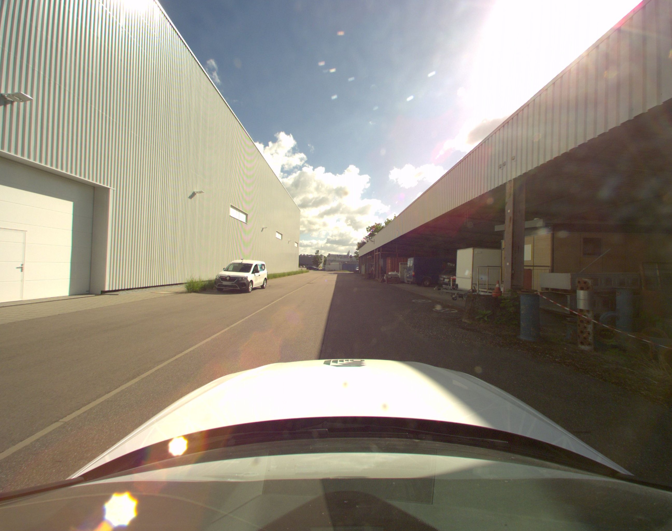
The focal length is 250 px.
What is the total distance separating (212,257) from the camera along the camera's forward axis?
19176mm

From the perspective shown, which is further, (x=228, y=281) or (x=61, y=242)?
(x=228, y=281)

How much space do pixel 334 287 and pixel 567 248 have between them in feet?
42.5

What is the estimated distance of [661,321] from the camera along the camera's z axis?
14.4 ft

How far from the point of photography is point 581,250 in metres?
7.83

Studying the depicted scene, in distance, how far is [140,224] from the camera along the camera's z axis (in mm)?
12178

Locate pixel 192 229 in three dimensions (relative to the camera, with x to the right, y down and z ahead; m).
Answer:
(-9.69, -2.20, 16.42)

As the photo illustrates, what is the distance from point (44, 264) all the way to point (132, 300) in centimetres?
287

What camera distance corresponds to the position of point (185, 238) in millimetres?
15731

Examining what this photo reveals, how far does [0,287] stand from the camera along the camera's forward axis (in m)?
7.67

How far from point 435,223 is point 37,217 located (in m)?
22.5

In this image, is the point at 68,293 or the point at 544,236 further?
the point at 68,293

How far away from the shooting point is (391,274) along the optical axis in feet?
84.6

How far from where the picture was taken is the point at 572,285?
506 centimetres

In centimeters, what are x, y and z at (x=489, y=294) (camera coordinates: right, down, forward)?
(426, 86, 719)

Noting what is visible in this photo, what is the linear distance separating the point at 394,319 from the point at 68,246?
40.6 feet

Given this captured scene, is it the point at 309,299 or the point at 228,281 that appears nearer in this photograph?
the point at 309,299

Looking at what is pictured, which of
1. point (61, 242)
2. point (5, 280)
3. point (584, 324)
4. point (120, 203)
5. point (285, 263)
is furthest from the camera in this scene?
point (285, 263)

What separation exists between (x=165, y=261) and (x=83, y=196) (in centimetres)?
472

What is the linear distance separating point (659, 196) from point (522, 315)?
12284 mm

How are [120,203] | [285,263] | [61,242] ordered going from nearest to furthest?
[61,242], [120,203], [285,263]

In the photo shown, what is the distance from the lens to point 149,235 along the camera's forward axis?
12735mm

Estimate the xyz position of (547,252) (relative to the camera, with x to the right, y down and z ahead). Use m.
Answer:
(6.64, -0.36, 8.05)
